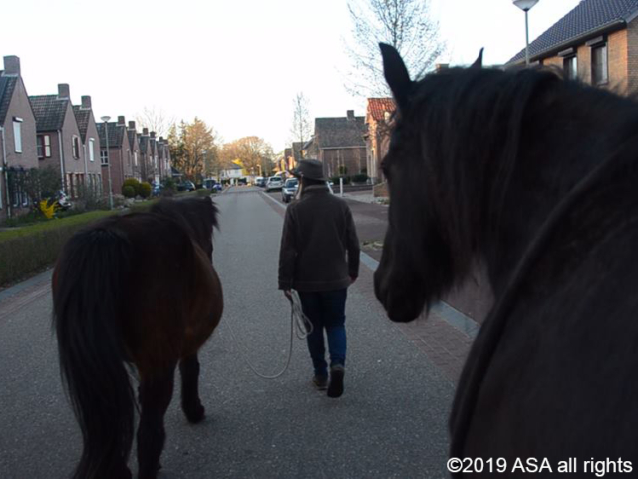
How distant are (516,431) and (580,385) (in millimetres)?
177

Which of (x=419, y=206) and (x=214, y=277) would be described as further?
(x=214, y=277)

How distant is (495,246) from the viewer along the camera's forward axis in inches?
57.2

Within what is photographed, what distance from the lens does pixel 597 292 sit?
1045 millimetres

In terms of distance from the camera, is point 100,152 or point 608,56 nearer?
point 608,56

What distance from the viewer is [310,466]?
12.9ft

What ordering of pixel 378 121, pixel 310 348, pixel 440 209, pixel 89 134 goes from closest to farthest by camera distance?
pixel 440 209 → pixel 378 121 → pixel 310 348 → pixel 89 134

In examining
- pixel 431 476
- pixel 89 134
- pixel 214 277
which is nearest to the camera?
pixel 431 476

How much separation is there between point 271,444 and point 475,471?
3258 millimetres

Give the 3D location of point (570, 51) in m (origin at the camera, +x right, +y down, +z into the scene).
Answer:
(12.03, -8.98, 28.02)

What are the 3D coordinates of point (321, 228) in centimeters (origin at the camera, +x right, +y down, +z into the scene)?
(2, -10, 522)

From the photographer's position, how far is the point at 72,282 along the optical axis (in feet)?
10.7

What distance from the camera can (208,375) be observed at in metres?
5.95

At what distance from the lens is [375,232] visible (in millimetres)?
18156

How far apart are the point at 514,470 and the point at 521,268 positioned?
396mm

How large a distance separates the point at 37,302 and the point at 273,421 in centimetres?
716

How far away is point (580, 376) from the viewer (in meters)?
1.01

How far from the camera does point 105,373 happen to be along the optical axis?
3.20 meters

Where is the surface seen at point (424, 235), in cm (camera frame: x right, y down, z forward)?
(29, -1, 161)

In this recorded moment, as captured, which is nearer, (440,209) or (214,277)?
(440,209)

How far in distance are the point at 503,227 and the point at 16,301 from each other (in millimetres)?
10754

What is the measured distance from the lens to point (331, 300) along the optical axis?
5.29 m

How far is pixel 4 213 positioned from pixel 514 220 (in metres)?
32.6
